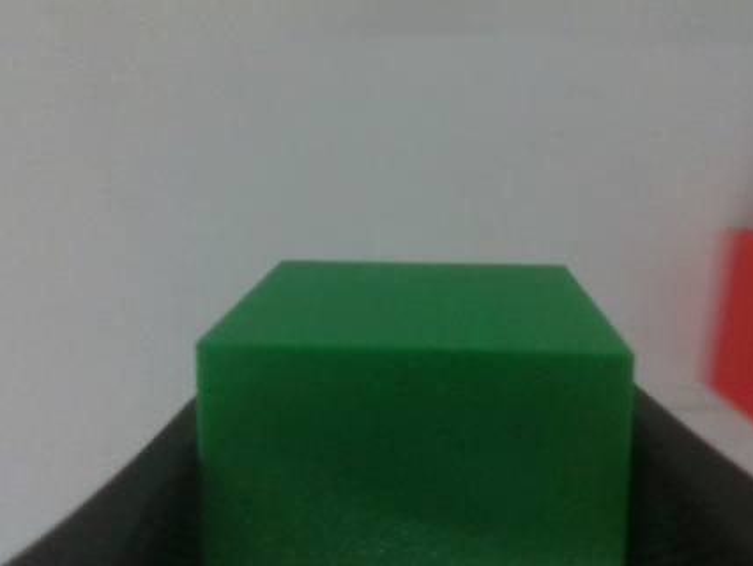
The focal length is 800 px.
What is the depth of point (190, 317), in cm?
24.8
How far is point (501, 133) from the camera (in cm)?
24.3
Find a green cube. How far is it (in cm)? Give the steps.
Location: (416, 386)
Edge pixels: (198, 413), (630, 413)
Size in pixels = 630 - 198 = 432 px
Real size ≈ 5.4 cm
Depth = focal length · real size / size in pixels = 800 · 5.4 / 432 = 10.0 cm
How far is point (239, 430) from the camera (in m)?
0.099
